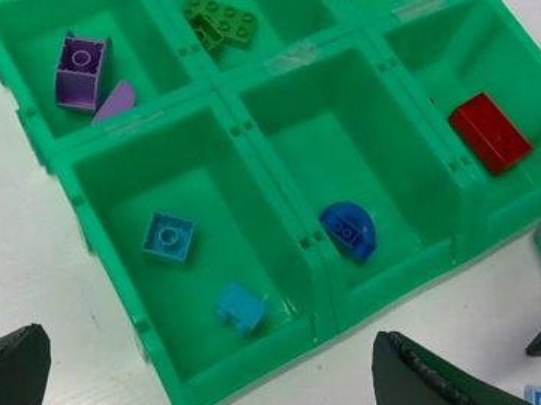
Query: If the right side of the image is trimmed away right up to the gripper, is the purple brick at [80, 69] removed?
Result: No.
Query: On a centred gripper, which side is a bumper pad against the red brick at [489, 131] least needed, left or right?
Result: Left.
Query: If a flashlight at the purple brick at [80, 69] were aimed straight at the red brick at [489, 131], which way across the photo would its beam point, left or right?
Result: Right.
